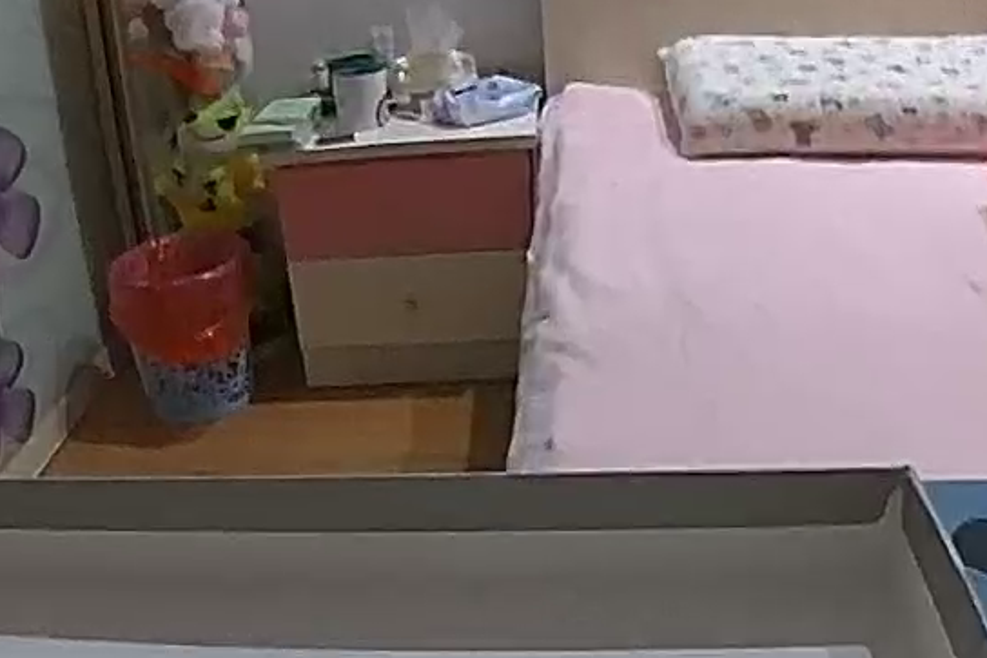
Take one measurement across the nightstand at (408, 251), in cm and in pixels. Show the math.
Physical size ≈ 46.2 cm
Opposite edges: (402, 120), (415, 380)
Size in the image = √((415 − 402)² + (380 − 120)²) = 260 px
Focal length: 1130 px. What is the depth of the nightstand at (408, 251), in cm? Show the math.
Distance from the camera = focal length × physical size / size in the image = 1130 × 46.2 / 260 = 200.8 cm
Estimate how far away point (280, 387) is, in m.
2.05
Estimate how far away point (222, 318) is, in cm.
188.8
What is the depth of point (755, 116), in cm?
160.5
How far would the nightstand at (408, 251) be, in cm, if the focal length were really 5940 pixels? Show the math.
Distance from the camera = focal length × physical size / size in the image = 5940 × 46.2 / 260 = 1055.5 cm
